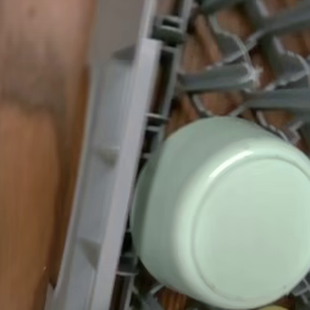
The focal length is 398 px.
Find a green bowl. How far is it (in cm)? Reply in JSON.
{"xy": [238, 214], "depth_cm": 20.6}
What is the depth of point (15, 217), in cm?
27.0
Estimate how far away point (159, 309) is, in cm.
27.0
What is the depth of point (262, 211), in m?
0.209
